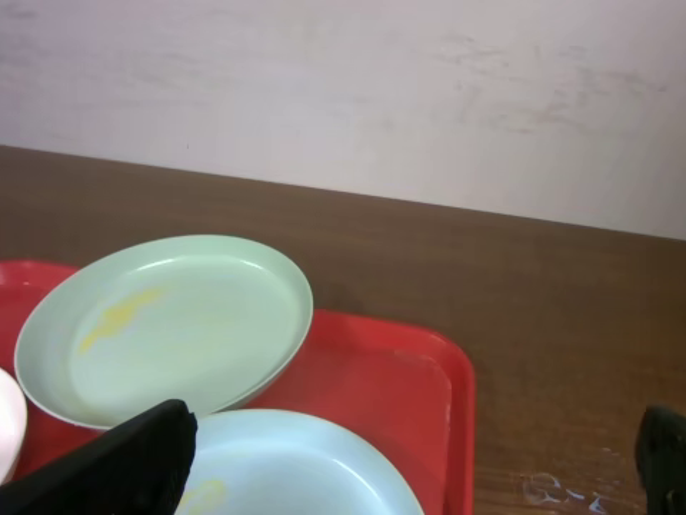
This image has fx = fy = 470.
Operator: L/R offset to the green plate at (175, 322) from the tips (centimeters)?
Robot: 18.0 to the left
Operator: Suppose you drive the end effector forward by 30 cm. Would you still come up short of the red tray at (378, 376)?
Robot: no
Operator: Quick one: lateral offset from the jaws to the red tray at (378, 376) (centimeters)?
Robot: 2.7 to the left
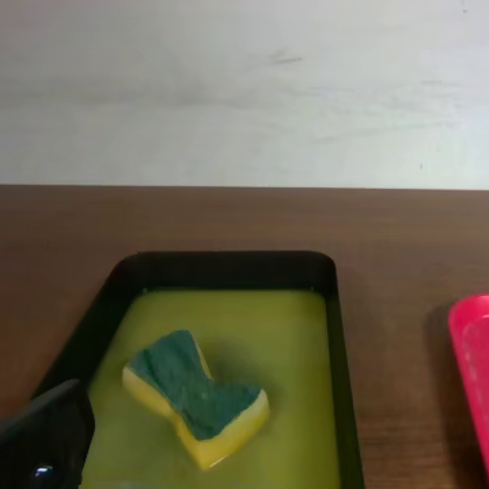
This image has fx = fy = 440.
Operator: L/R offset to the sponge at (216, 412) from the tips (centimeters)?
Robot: 5.6 to the left
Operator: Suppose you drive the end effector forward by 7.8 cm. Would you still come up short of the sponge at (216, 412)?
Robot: yes
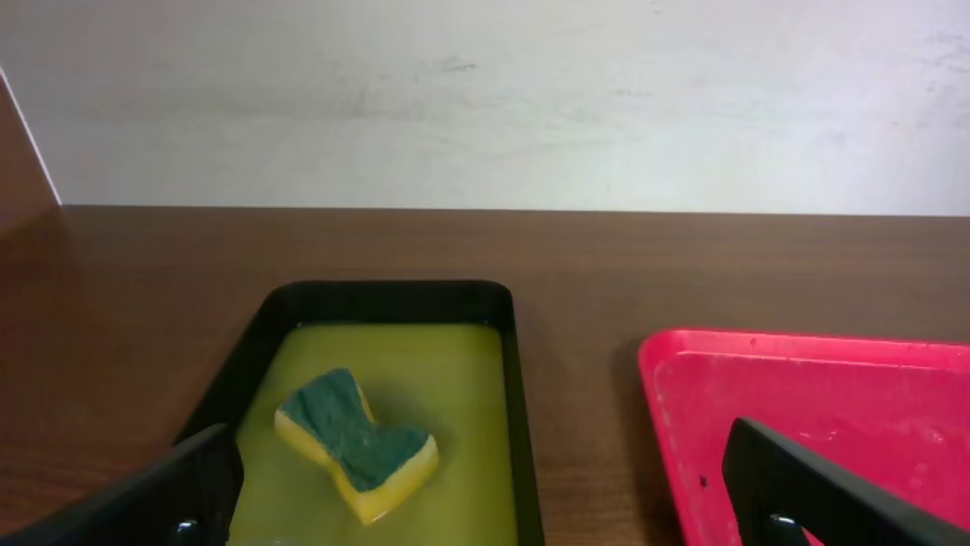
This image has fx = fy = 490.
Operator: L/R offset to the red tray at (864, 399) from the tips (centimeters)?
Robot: 26.4 to the right
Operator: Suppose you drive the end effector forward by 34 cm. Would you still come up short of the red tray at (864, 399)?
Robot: no
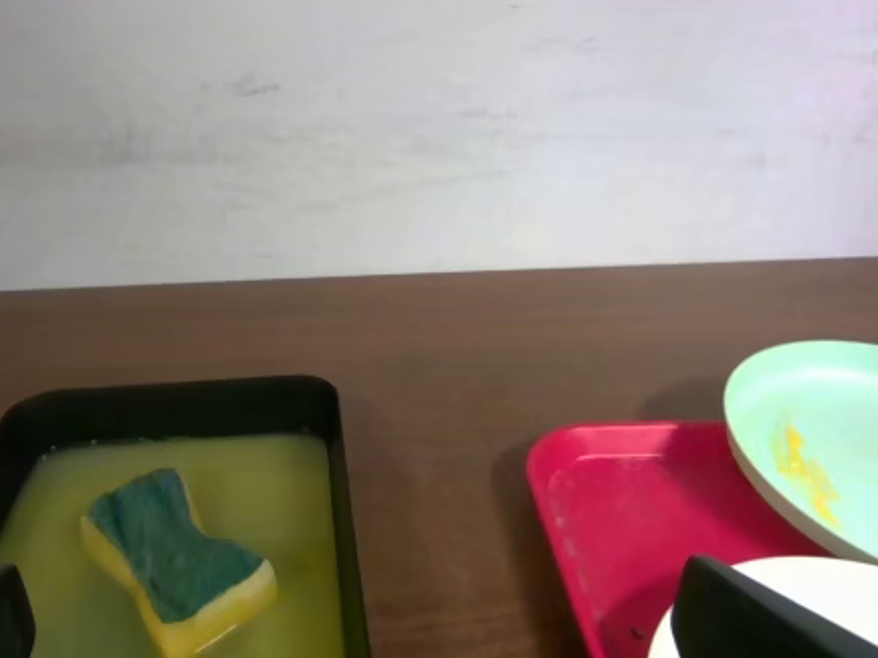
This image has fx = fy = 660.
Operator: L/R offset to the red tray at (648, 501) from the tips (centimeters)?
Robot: 15.6 to the right
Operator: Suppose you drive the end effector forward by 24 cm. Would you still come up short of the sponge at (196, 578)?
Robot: no
